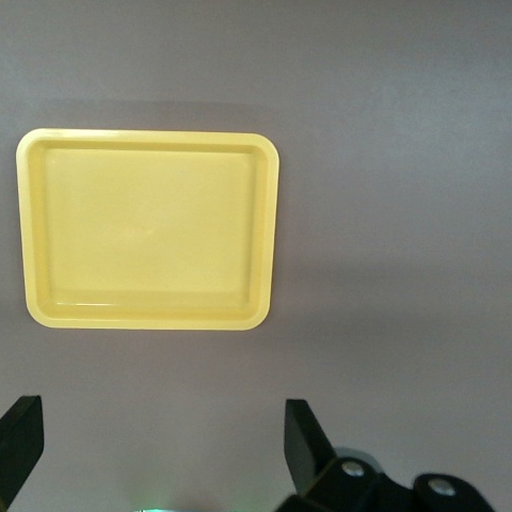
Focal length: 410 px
the yellow tray at (x=146, y=224) measured width (inches)	13
